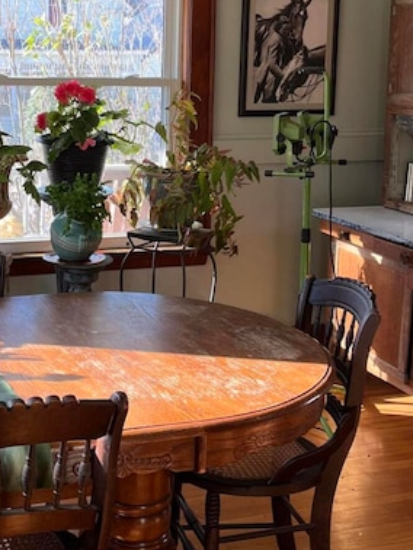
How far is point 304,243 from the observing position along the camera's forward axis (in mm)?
4576

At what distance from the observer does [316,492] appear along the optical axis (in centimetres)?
268

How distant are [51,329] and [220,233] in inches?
65.6

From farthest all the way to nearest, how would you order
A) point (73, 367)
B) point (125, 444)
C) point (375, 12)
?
point (375, 12) > point (73, 367) > point (125, 444)

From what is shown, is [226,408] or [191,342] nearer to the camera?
[226,408]

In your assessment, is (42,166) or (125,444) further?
(42,166)

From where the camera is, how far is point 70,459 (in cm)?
210

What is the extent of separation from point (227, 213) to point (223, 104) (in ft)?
2.22

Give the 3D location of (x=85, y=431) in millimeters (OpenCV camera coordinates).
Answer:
(-227, 289, 1797)

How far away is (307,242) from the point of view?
15.0 ft

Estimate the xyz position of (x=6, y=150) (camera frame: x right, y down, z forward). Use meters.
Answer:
(-0.83, -0.51, 3.87)

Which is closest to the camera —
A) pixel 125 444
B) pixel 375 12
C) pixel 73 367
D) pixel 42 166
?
pixel 125 444

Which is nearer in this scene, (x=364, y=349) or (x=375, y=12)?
(x=364, y=349)

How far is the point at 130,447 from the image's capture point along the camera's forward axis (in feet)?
6.85

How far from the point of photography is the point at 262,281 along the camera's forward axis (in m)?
4.93

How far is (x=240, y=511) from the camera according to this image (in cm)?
348

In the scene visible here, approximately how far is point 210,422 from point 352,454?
1.99 meters

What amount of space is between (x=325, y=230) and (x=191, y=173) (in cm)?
86

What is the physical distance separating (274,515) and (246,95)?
231cm

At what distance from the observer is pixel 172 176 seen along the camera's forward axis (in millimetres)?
4159

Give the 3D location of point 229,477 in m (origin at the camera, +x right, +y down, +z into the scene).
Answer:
(0.06, 0.54, 2.63)

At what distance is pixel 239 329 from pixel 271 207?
2.05 metres

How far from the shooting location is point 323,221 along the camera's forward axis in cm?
472
